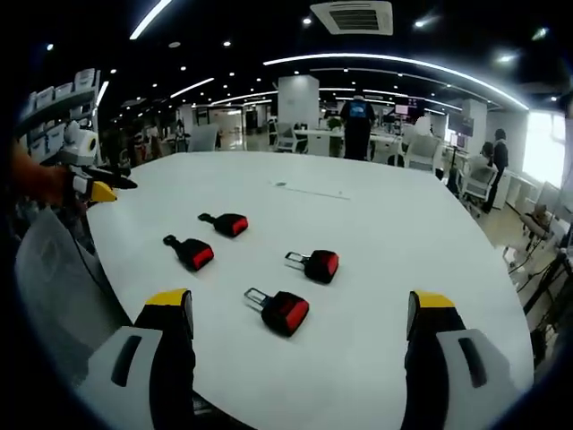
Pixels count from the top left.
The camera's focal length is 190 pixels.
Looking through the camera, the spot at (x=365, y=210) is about 508 millimetres away.
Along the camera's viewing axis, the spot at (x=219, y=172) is 889 millimetres out.
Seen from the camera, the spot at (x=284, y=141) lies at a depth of 3228 millimetres.
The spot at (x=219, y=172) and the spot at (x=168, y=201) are 353 millimetres apart.
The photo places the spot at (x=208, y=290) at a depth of 262 millimetres.
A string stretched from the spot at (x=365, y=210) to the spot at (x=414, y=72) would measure 5443 millimetres.
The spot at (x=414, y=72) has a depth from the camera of 3176 millimetres.
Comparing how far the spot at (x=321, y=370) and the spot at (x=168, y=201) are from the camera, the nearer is the spot at (x=321, y=370).
